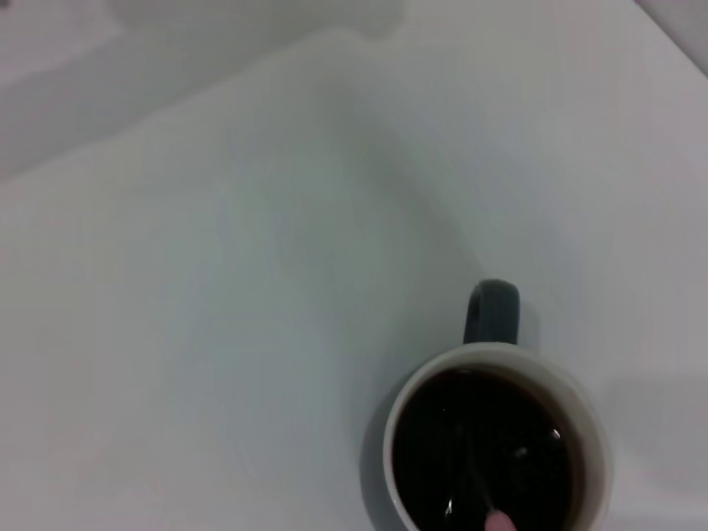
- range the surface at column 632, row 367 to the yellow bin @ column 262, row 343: Yellow bin not found
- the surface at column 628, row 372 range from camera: 330 mm
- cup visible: True
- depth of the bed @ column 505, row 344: Bed not visible
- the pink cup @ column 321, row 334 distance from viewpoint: No pink cup visible
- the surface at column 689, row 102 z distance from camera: 386 mm
